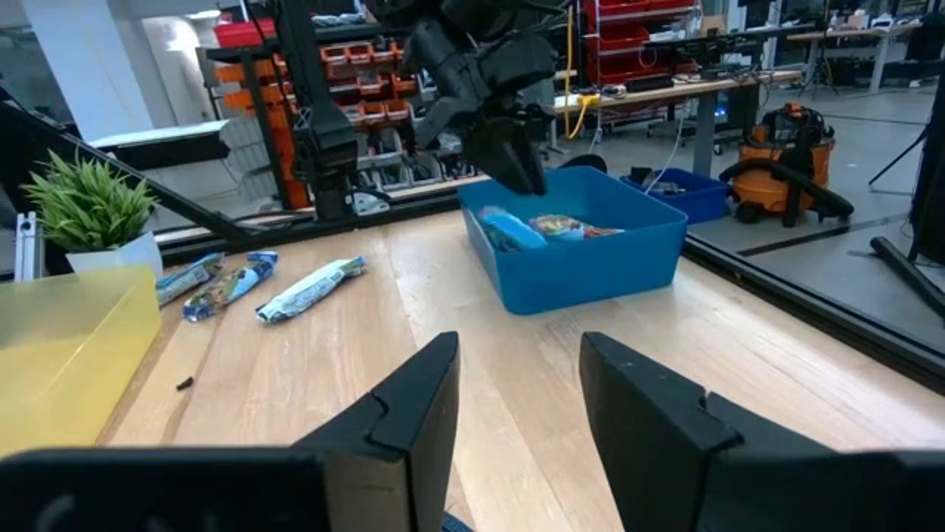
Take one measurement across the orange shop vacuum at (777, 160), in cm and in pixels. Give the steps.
Physical span ≈ 57.5 cm
Edges: (766, 113), (794, 224)
Apparent span = √((794 - 766)² + (224 - 113)²) = 114 px
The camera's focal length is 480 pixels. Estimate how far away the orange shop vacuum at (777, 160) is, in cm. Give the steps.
Depth = focal length × physical span / apparent span = 480 × 57.5 / 114 = 242.1 cm
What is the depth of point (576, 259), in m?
0.432
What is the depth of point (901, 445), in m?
0.270
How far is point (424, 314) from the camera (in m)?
0.480
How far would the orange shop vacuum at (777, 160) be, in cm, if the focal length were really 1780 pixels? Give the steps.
Depth = focal length × physical span / apparent span = 1780 × 57.5 / 114 = 897.8 cm
